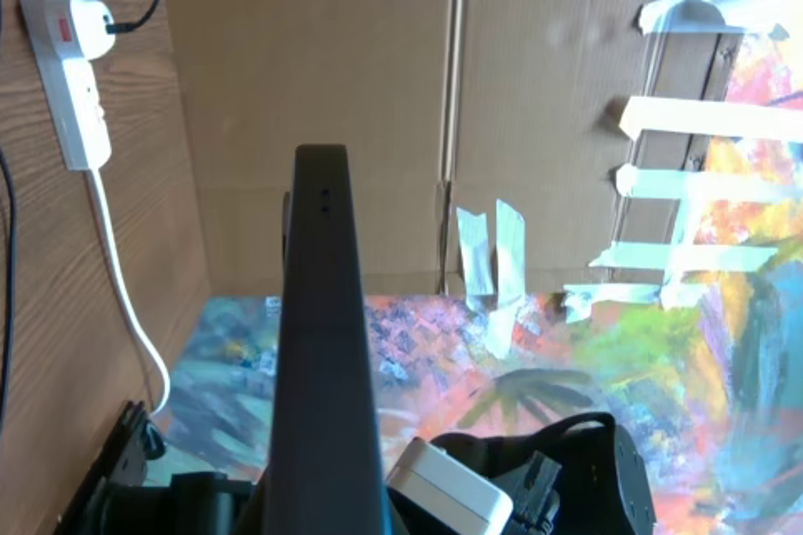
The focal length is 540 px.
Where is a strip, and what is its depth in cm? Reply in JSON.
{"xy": [637, 255], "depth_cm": 98.0}
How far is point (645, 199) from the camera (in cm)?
92.7
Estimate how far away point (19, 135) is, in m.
0.453
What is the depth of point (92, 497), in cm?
51.9
